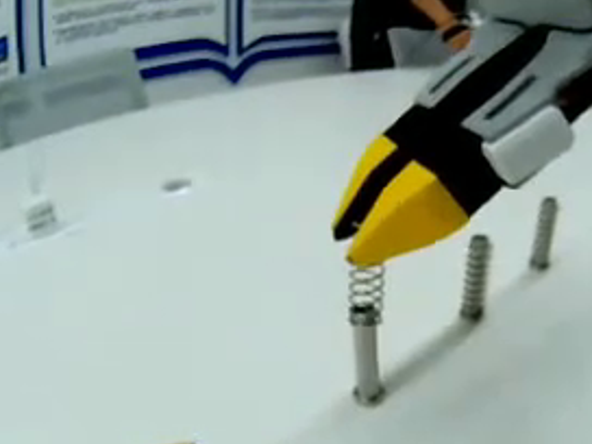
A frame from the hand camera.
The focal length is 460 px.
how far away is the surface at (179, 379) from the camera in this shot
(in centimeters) 25.7 cm
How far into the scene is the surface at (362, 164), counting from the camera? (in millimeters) 204 mm
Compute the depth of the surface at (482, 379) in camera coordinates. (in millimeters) 228 mm
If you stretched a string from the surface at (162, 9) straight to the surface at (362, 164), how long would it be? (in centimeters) 217.4 cm
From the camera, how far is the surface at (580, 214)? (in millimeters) 394 mm
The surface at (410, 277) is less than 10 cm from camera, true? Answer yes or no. no
